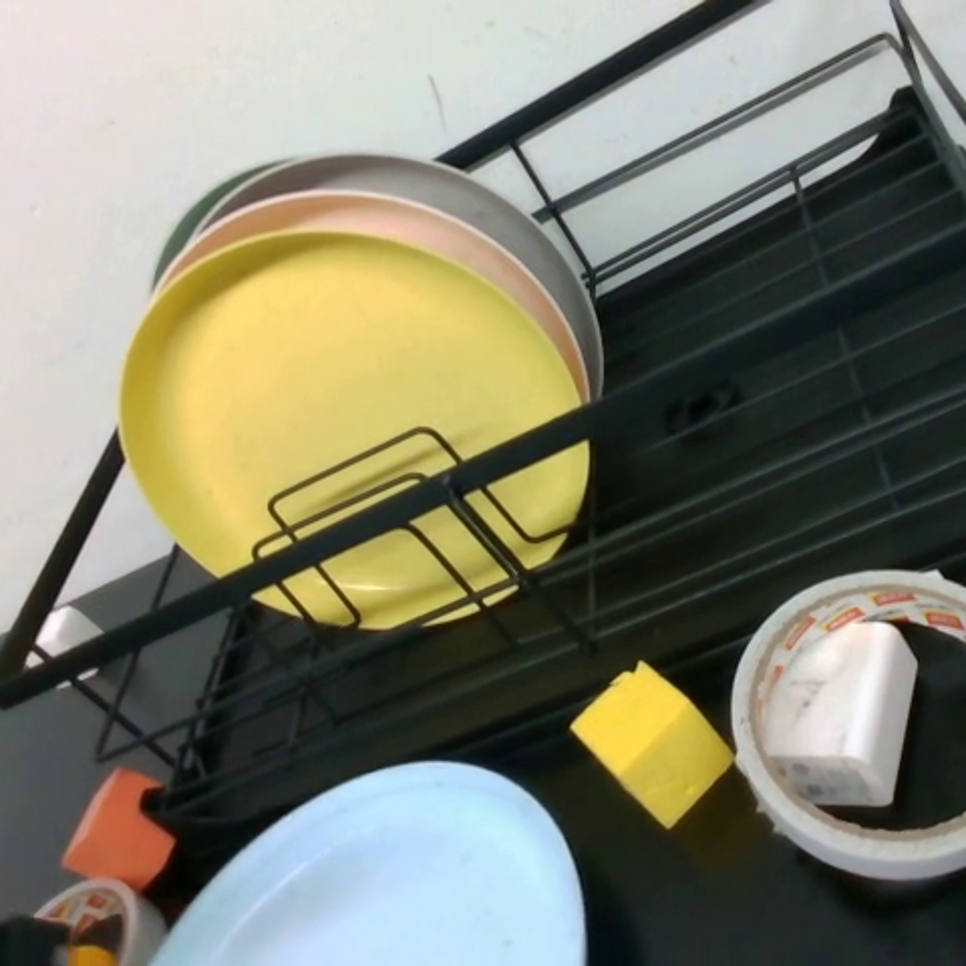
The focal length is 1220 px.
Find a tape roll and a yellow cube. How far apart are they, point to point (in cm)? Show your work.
Tape roll: pixel (880, 594), depth: about 40.0 cm
Yellow cube: pixel (642, 725), depth: about 41.8 cm
Difference across the image: about 9.0 cm
Depth difference = 41.8 - 40.0 = 1.8 cm
Total distance = sqrt(difference across the image^2 + depth difference^2) = sqrt(9.0^2 + 1.8^2) = 9.2 cm
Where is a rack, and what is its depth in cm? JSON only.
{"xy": [848, 381], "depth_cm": 54.6}
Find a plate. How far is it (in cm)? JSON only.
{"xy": [302, 347], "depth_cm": 49.7}
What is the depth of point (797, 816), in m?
0.359
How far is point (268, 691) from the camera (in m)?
0.590
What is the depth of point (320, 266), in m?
0.476
